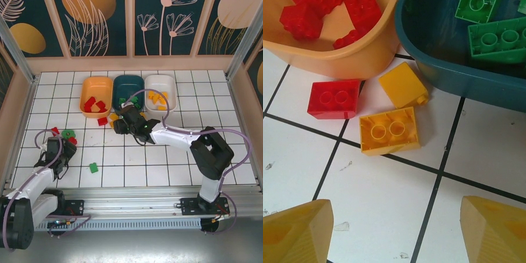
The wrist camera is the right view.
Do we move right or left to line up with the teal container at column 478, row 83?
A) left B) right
B

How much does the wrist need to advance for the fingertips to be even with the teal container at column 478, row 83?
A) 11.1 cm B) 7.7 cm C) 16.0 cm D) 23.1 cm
B

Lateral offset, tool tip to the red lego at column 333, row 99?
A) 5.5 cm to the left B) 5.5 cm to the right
A

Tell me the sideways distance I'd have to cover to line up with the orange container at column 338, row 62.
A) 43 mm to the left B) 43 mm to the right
A

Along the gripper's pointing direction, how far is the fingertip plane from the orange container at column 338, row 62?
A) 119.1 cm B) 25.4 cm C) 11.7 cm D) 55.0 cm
C

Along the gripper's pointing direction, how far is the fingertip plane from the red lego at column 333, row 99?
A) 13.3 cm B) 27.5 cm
A

